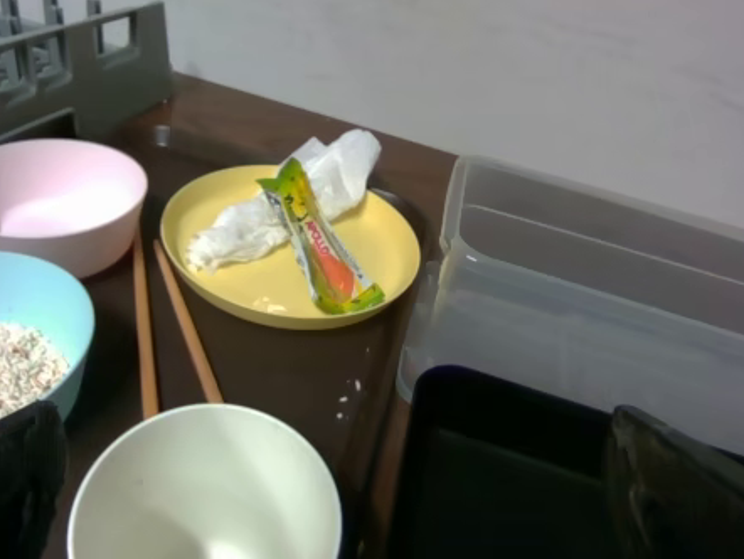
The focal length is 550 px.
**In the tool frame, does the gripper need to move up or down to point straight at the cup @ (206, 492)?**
down

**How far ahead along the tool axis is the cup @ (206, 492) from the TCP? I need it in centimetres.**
8.4 cm

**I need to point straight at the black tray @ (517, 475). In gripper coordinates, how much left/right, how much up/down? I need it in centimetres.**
right: 9.9 cm, down: 15.2 cm

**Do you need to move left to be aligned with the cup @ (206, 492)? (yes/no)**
yes

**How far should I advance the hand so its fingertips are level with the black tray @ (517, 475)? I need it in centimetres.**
13.9 cm

